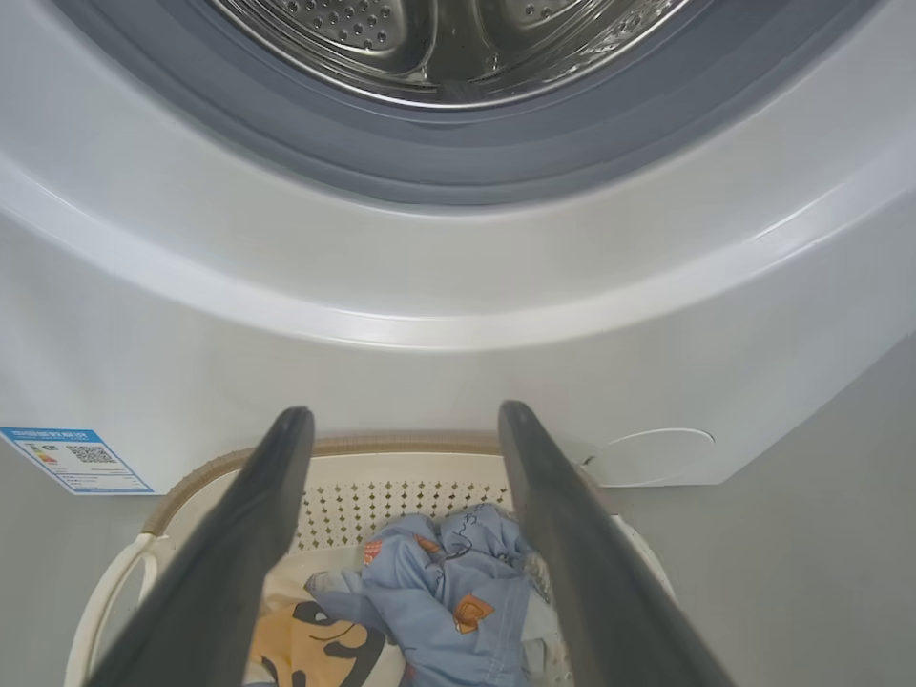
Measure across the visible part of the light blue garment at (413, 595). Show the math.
Actual size ≈ 15.9 cm
Edges: (314, 595), (530, 595)
Apparent size = 530 - 314 = 216 px
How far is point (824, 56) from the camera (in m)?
0.165
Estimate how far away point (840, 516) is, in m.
0.409
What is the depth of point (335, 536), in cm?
37.6
